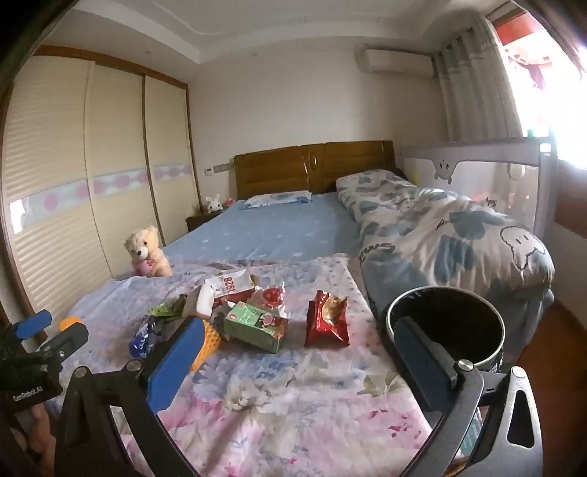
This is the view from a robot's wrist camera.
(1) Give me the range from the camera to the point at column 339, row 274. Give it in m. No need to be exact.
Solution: Depth: 0.50 m.
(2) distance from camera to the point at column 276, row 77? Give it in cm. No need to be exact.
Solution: Depth: 200 cm.
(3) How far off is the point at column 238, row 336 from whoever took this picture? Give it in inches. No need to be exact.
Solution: Around 12 in.
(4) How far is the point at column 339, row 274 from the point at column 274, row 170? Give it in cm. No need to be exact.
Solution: My estimate is 209 cm.
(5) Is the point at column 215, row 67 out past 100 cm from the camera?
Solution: Yes.
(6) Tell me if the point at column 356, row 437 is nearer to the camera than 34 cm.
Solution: Yes.
